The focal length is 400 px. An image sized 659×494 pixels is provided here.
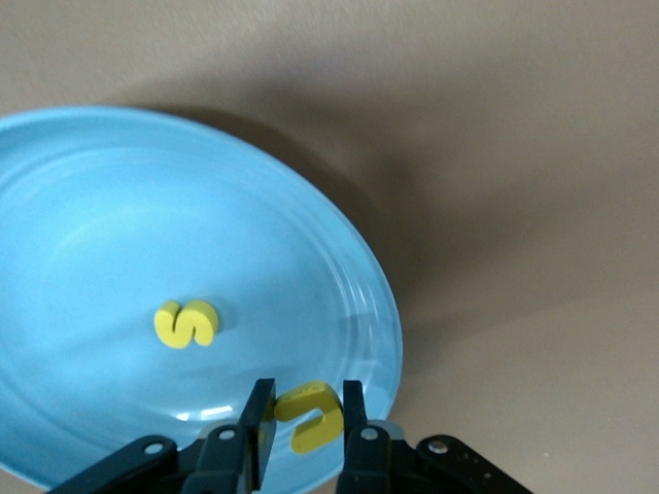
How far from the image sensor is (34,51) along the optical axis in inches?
5.20

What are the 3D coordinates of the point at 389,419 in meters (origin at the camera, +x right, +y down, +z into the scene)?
(0.030, 0.088, 0.208)

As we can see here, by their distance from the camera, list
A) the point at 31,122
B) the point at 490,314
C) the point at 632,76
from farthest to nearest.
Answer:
1. the point at 490,314
2. the point at 632,76
3. the point at 31,122

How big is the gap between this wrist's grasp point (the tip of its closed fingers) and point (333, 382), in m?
0.022

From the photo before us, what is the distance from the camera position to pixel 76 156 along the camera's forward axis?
13.7 centimetres

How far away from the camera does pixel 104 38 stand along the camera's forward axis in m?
0.131

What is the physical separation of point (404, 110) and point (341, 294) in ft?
0.244

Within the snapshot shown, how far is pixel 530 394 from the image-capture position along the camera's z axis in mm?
203

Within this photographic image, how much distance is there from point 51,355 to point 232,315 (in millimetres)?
87

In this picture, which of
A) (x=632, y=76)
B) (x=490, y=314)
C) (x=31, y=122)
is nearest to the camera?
(x=31, y=122)

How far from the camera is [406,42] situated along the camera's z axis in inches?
5.24

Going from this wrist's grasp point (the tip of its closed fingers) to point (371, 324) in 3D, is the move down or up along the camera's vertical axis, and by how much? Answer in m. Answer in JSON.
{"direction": "up", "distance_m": 0.033}

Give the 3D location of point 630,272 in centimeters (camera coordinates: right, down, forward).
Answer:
(13.0, 0.9, 17.3)

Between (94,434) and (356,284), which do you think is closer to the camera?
(356,284)

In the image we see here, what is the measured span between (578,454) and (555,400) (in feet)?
0.154

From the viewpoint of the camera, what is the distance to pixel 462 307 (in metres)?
0.179

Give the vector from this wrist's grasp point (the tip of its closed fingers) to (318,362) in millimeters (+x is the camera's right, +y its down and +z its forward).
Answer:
(4, -11, 18)

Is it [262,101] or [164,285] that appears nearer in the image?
[262,101]

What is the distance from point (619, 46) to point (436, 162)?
0.231ft

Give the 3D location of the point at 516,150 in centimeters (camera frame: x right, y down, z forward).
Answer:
(6.9, -3.8, 14.9)

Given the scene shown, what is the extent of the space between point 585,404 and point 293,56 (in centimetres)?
21.8

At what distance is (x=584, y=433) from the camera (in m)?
0.216

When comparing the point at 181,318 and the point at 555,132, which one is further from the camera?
the point at 181,318

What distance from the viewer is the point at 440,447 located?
0.108 metres

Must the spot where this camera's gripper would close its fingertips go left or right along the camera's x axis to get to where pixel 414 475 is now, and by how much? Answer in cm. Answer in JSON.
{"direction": "right", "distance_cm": 3.2}

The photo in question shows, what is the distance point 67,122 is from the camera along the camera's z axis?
119 millimetres

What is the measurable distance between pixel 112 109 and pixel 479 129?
4.79 inches
